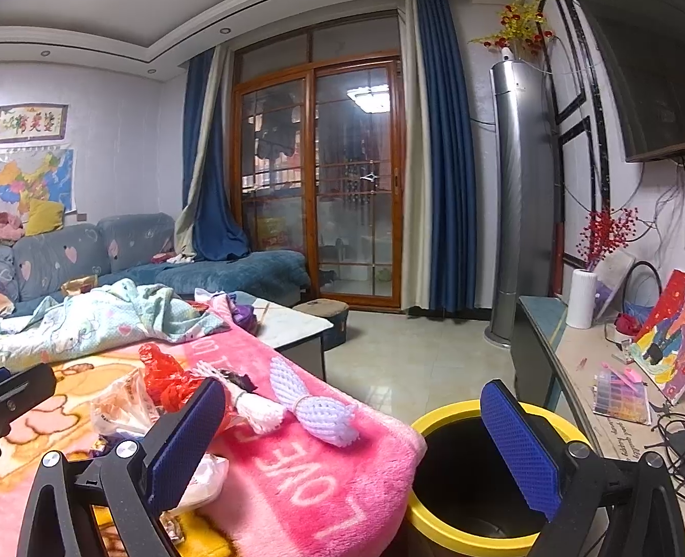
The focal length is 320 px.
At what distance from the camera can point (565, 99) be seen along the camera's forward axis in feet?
4.244

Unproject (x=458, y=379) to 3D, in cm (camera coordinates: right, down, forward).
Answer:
(57.2, 49.7, 142.0)

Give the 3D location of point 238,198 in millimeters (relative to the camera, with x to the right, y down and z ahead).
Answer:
(-1022, -793, 2919)

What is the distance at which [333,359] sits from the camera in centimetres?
171.8

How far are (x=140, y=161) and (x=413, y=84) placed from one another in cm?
292.9

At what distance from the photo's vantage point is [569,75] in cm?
114.7

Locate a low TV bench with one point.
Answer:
(612,436)

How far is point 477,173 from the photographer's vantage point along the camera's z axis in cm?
199.0

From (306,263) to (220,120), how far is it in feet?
5.465

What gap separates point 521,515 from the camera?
35.0 centimetres

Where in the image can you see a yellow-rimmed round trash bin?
[464,532]

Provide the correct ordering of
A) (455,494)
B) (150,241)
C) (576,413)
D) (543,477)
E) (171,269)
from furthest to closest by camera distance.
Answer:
1. (150,241)
2. (171,269)
3. (576,413)
4. (455,494)
5. (543,477)

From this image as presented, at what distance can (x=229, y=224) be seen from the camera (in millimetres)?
2756

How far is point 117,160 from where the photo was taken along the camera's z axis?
8.379 feet

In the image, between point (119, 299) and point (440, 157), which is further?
point (440, 157)

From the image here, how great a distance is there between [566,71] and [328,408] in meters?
2.060

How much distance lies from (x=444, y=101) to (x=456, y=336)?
161.0 cm

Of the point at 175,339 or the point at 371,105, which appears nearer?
the point at 175,339

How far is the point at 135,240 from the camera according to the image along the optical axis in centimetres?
256.3
